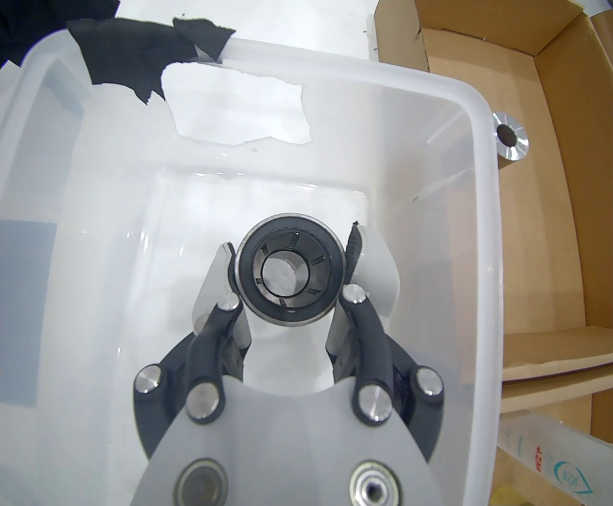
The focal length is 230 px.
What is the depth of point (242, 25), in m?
0.206
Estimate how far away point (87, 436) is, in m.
0.137
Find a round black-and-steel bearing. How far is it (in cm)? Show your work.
Position in the image: (252, 269)
Opposite edges: (287, 326), (292, 213)
Span in the image = sqrt((292 - 287)^2 + (326 - 213)^2) = 113 px
Physical span: about 5.2 cm
Distance from the camera = focal length * physical span / span in the image = 230 * 5.2 / 113 = 10.6 cm
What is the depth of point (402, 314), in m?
0.132
